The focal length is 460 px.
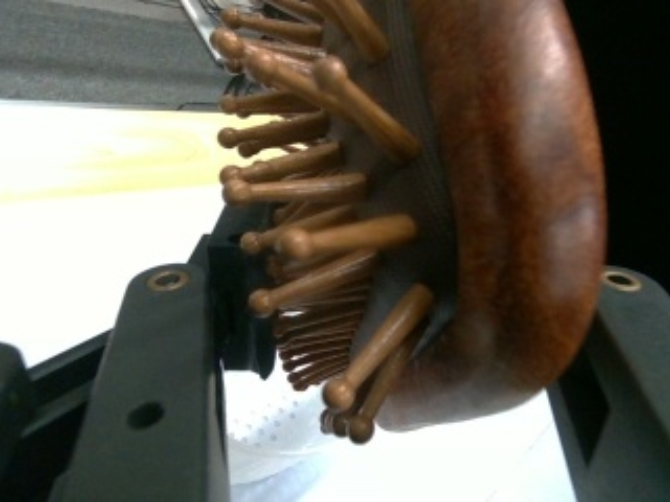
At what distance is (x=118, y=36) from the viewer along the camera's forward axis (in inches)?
55.70

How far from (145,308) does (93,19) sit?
1659mm

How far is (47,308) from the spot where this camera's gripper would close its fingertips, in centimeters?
21.2

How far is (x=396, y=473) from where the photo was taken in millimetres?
299

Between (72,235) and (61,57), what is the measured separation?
1.243 m

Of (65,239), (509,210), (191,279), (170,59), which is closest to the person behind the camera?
(509,210)

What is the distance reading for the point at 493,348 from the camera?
0.063m

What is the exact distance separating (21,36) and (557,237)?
1.540m

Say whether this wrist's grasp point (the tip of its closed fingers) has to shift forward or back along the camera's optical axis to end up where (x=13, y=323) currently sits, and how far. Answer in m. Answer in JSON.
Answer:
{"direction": "forward", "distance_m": 0.122}

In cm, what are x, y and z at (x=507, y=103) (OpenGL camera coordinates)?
(2.1, 1.8, -5.5)

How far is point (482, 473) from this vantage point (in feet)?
1.109

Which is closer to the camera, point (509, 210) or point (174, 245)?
point (509, 210)

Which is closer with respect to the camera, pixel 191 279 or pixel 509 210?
pixel 509 210

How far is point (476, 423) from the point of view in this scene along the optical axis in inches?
14.29

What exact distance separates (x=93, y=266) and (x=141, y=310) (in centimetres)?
22.3

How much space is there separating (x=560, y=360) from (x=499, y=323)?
10 mm

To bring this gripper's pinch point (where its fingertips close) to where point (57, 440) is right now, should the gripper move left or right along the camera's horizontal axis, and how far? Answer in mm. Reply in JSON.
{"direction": "left", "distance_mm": 47}

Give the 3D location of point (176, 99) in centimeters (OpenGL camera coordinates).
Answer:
(-48.6, 46.7, -140.0)

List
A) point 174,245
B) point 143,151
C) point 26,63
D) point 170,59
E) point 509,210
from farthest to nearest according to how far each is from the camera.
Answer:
point 170,59 → point 26,63 → point 143,151 → point 174,245 → point 509,210

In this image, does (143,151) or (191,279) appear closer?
(191,279)

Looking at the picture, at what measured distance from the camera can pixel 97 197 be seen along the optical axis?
296 mm

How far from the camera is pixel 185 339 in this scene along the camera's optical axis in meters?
0.069

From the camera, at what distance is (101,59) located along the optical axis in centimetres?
131.6

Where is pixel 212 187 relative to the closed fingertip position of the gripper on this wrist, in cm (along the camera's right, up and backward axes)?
(-10.1, 4.5, -24.5)

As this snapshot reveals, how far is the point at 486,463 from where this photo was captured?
34.6cm

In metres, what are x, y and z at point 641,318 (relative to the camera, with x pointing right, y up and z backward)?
(0.049, -0.011, -0.072)

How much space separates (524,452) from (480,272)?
14.92 inches
